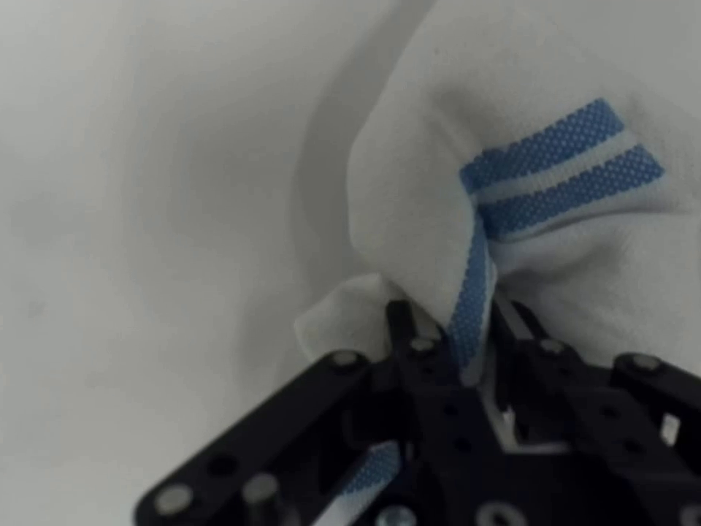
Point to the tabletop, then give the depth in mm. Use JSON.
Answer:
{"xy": [69, 218], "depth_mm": 183}

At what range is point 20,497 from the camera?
225 mm

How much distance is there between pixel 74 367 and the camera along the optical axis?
0.202m

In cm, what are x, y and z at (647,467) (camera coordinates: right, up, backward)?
(4.7, -3.2, -8.4)

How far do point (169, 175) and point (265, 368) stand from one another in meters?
0.074

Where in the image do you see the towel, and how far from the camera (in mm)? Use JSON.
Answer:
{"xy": [412, 183], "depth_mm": 159}

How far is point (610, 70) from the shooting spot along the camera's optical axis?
5.87 inches

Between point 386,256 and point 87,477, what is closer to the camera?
point 386,256

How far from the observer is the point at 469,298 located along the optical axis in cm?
15.0

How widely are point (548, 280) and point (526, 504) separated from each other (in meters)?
0.099

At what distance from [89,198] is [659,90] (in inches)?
7.05

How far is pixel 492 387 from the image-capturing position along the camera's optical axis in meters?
0.156

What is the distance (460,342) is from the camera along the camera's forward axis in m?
0.149

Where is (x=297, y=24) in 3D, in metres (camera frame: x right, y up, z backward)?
(-0.015, 0.070, -0.157)

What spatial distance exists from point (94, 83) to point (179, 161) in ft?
0.112

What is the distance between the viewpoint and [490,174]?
153 millimetres

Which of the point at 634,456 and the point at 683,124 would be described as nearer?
the point at 634,456

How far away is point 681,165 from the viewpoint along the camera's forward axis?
16.1 centimetres
